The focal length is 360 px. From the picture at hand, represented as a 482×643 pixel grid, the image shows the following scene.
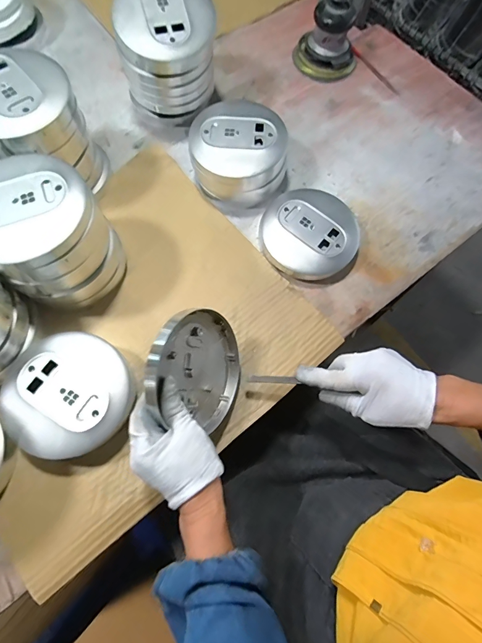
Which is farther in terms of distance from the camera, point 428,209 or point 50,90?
point 428,209

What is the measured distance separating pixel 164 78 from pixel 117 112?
12.8 cm

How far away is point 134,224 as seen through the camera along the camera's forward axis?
1.674 feet

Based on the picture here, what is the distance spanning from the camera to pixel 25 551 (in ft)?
1.262

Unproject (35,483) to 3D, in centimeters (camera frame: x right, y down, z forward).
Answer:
(-22.9, 18.1, 39.9)

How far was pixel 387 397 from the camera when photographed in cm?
35.0

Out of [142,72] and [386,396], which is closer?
[386,396]

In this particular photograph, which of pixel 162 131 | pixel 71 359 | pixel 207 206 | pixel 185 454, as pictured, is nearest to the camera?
pixel 185 454

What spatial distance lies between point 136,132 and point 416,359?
3.535ft

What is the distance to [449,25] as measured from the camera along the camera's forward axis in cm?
103.4

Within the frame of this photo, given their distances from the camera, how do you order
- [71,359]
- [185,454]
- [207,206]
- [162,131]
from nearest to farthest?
[185,454], [71,359], [207,206], [162,131]

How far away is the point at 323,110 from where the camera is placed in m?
0.612

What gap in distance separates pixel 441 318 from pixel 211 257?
1.032m

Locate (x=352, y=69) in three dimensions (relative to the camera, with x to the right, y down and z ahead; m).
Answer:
(0.201, -0.453, 0.644)

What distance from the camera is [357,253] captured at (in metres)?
0.512

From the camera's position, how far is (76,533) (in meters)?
0.394

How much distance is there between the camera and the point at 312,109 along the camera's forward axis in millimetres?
611

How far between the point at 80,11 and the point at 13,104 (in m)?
0.452

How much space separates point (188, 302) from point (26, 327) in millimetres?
199

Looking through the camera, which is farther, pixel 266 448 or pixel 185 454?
pixel 266 448

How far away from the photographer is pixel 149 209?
0.516 m

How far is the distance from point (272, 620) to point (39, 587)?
248 mm

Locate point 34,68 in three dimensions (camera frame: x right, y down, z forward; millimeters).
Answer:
(-240, -294, 417)
